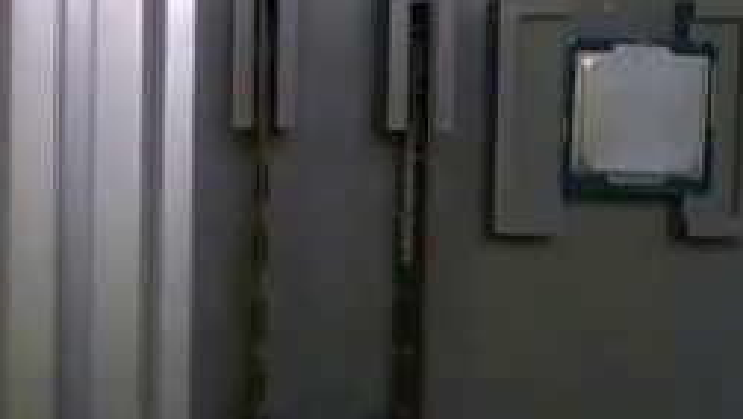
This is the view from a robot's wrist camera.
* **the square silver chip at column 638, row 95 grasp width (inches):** 1.3
